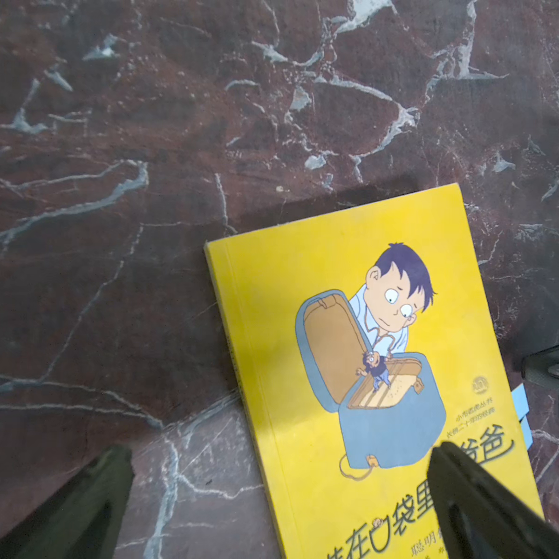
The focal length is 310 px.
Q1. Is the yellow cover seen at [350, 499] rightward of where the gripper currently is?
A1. yes

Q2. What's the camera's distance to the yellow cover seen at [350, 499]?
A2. 15.3 cm

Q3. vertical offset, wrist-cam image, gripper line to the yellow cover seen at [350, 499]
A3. down by 7.1 cm

